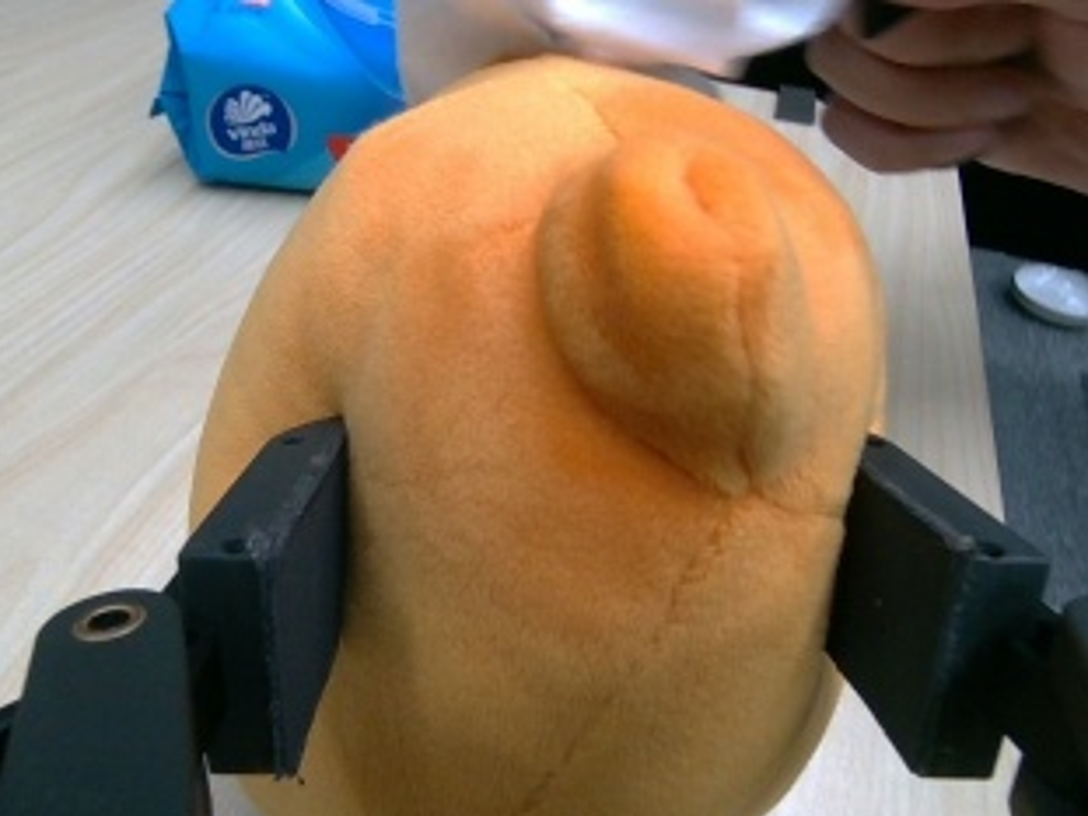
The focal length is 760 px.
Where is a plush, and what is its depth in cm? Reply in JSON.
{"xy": [568, 295], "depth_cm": 7.4}
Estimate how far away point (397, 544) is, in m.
0.081
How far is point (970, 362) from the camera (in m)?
0.267
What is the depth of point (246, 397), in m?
0.101
